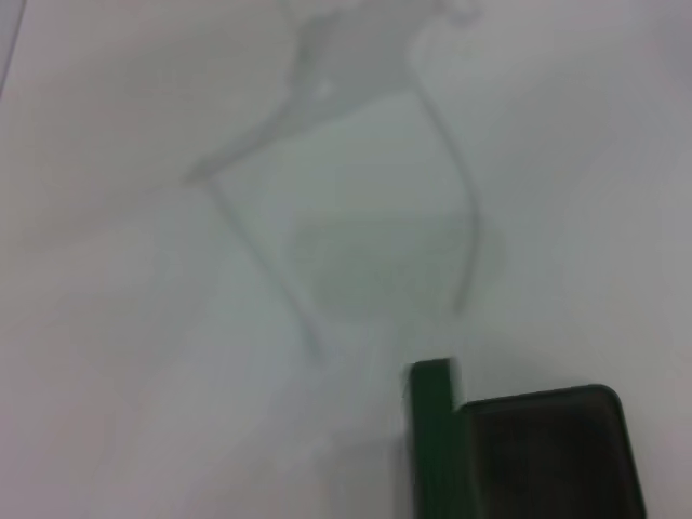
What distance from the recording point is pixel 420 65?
1.128 feet

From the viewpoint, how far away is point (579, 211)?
0.292 m

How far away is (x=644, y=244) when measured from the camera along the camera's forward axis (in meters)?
0.275

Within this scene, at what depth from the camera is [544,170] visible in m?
0.301

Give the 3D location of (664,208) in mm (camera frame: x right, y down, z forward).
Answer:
(138, -23, 282)

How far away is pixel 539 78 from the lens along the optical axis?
1.049ft

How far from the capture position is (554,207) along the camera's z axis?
297 mm

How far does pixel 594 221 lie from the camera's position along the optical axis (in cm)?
28.8

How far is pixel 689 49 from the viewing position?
0.307 m

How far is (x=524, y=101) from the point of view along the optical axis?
31.9 cm
